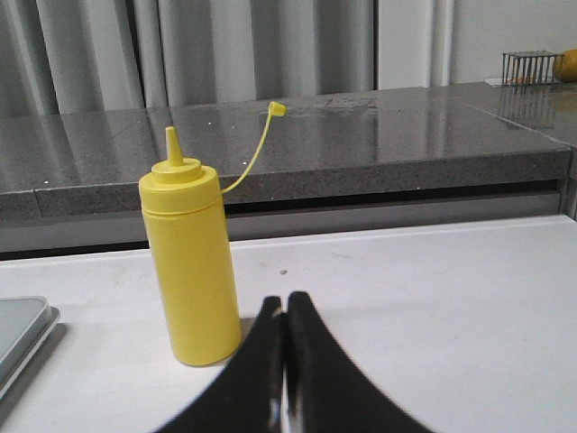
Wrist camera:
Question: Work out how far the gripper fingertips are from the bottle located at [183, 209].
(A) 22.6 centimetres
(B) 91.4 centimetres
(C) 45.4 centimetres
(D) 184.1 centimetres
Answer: A

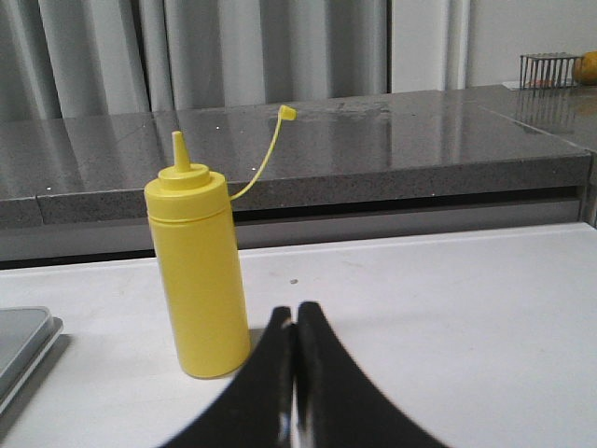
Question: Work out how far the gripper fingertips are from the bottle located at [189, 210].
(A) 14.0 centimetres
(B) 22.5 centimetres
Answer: B

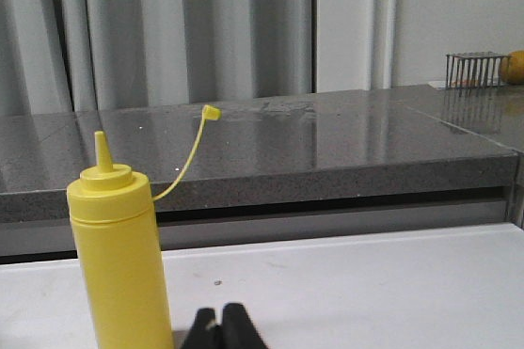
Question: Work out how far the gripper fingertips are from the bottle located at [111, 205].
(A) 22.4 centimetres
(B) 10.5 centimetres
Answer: A

